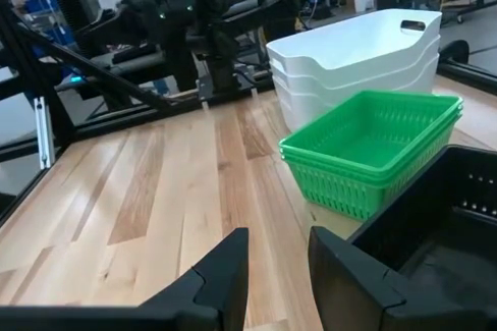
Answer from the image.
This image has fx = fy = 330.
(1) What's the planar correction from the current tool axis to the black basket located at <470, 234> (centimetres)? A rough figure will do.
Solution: Right: 17 centimeters, down: 8 centimeters.
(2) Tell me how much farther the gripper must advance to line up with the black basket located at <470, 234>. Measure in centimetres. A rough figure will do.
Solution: 14 centimeters.
